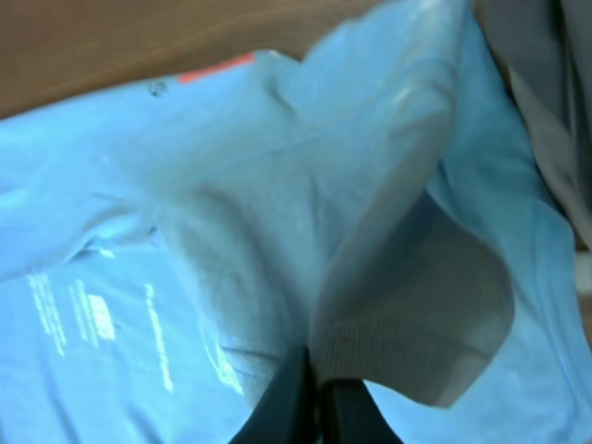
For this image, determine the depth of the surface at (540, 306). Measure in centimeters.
24 cm
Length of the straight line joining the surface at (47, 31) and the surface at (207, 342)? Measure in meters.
0.27 m
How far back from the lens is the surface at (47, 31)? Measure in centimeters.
31 cm
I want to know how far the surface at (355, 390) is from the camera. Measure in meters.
0.07 m
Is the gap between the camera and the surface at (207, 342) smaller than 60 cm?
yes
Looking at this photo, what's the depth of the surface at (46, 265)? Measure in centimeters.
38 cm
